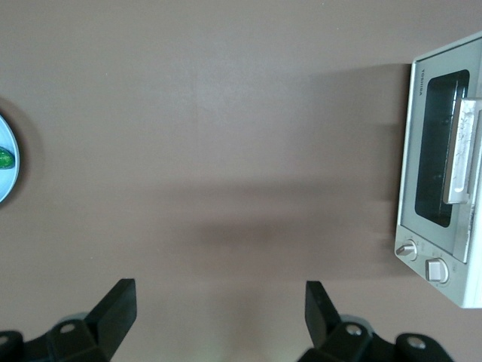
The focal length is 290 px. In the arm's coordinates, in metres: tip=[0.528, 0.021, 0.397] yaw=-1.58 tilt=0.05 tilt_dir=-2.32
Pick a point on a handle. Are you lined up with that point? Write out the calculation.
Handle: at (468, 107)
Spot straight below the gripper: (232, 175)
Error right in the picture ≈ 0.294 m
Error up in the picture ≈ 0.105 m
Picture right, in the arm's axes = (cos(yaw), sin(yaw)) = (cos(-1.58), sin(-1.58)) = (-0.009, -1.000)
Picture up, in the arm's axes = (-sin(yaw), cos(yaw)) = (1.000, -0.009)
Move = error right * picture right + error up * picture up = 0.294 * (-0.009, -1.000) + 0.105 * (1.000, -0.009) = (0.102, -0.295) m
Target = tip + move = (0.528, 0.021) + (0.102, -0.295) = (0.630, -0.274) m
Distance to move = sqrt(0.102^2 + (-0.295)^2) = 0.312 m
Lined up (within 0.02 m)? 0.312 >= 0.02, so no
